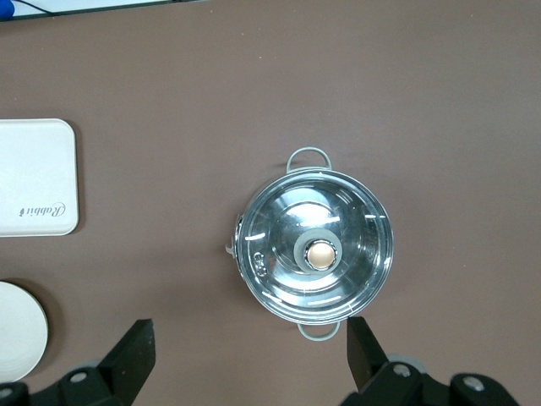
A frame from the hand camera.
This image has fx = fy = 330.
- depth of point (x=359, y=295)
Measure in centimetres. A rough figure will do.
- 52 cm.
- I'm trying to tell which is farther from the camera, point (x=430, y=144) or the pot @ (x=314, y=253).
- Point (x=430, y=144).
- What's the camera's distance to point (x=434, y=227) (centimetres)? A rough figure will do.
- 64 cm.
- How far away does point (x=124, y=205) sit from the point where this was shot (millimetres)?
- 628 mm.
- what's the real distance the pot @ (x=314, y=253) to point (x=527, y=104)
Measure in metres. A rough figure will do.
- 0.54 m.
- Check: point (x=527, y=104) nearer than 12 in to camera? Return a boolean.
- False
